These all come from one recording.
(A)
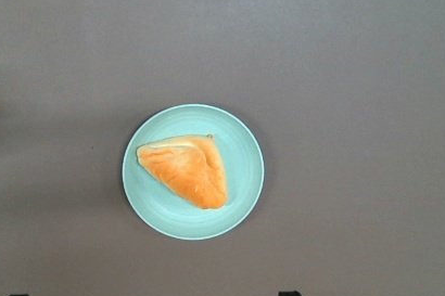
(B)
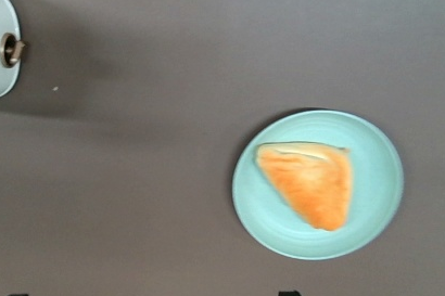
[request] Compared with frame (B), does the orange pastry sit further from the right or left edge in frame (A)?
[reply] Right.
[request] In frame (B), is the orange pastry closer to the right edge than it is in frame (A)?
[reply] Yes.
